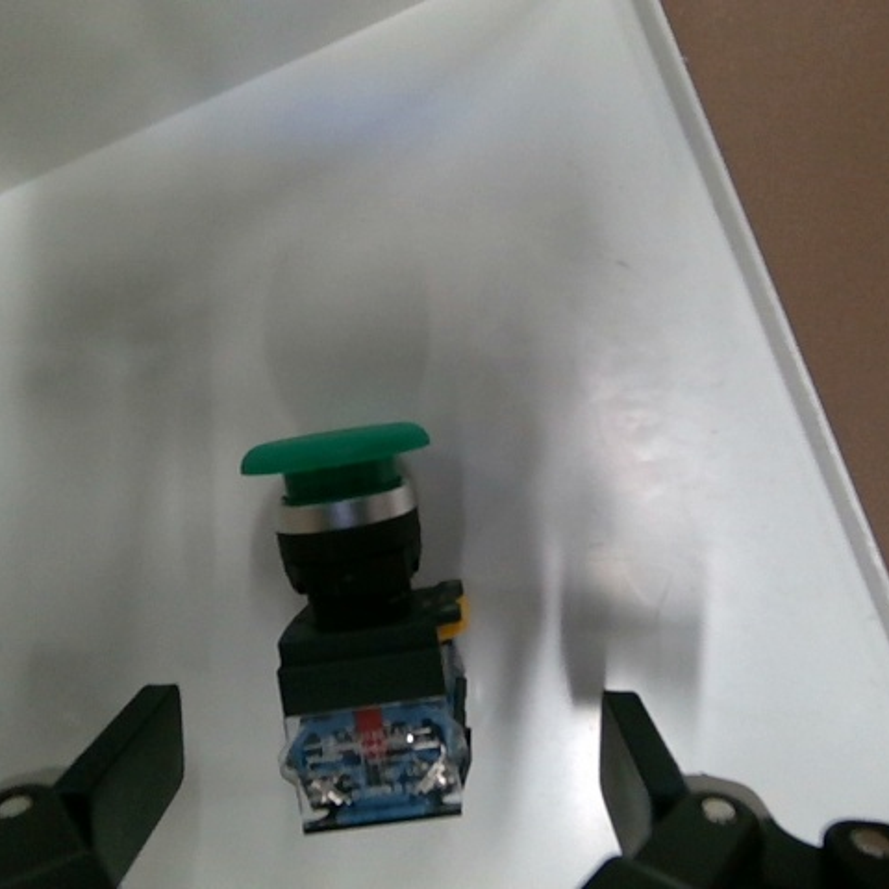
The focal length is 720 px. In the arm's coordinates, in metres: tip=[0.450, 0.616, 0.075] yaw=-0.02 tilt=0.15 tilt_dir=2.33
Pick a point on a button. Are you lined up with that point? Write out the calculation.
Button: pixel (354, 612)
Where the gripper would land: (398, 708)
Gap right in the picture ≈ -0.005 m
Gap up in the picture ≈ 0.027 m
Picture right, in the arm's axes = (cos(yaw), sin(yaw)) = (cos(-0.02), sin(-0.02)) = (1.000, -0.020)
Picture up, in the arm's axes = (-sin(yaw), cos(yaw)) = (0.020, 1.000)
Move = gap right × picture right + gap up × picture up = -0.005 × (1.000, -0.020) + 0.027 × (0.020, 1.000) = (-0.004, 0.027) m
Goal = tip + move = (0.450, 0.616) + (-0.004, 0.027) = (0.446, 0.643) m
Length of the move = √((-0.004)² + 0.027²) = 0.027 m
Lined up (within 0.02 m)? 0.027 ≥ 0.02, so no
